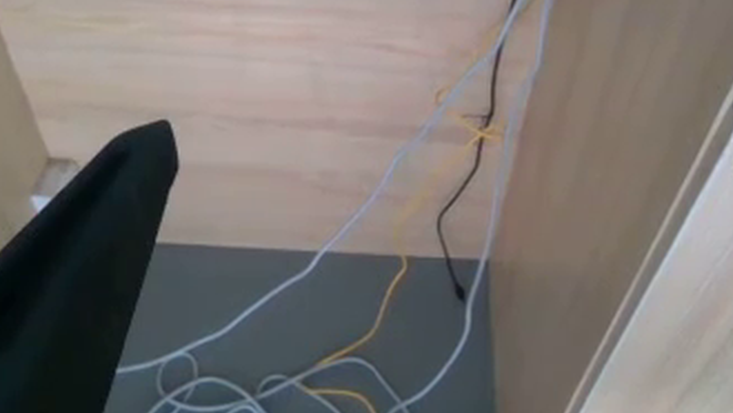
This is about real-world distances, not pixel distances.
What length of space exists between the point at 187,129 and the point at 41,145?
9.40 inches

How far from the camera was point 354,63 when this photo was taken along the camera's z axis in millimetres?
1071

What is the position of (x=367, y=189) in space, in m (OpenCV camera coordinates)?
(0.003, -0.027, 1.271)

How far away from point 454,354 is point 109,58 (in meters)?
0.711

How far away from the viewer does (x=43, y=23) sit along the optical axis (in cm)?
106.0

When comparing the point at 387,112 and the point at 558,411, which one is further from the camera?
the point at 387,112

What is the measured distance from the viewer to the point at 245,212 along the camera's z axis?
1337 millimetres

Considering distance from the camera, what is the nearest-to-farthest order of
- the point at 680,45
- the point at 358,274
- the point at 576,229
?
1. the point at 680,45
2. the point at 576,229
3. the point at 358,274

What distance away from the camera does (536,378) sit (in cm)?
93.7

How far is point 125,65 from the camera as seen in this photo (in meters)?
1.107

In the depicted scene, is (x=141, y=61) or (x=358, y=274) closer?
(x=141, y=61)

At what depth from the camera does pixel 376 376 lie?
4.074 feet

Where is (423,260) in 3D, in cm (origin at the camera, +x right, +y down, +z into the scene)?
(10.3, 9.9, 137.0)

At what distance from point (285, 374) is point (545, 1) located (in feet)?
2.336

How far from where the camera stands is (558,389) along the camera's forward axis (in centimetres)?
83.4

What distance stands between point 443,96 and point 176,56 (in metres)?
0.389

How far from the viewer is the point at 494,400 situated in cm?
121.9

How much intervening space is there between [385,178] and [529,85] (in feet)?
1.002

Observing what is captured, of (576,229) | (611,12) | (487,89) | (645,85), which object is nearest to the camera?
(645,85)

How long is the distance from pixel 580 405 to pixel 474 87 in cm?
49.9

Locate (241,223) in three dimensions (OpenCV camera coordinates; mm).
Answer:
(-222, 30, 1361)

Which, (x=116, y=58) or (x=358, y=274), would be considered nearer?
(x=116, y=58)

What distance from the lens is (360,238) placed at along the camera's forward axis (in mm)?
1366
